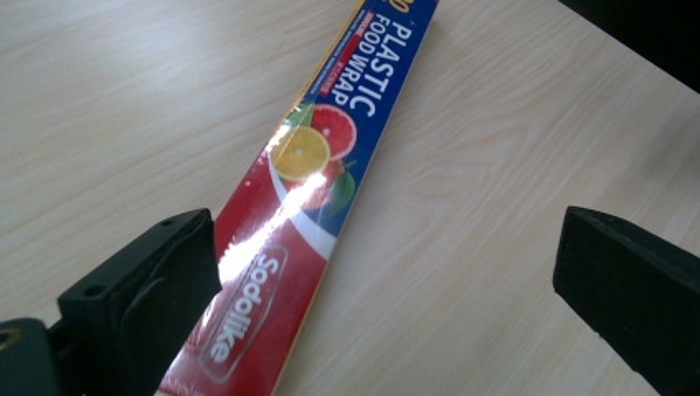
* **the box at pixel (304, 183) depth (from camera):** 163 mm
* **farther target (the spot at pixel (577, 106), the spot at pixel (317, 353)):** the spot at pixel (577, 106)
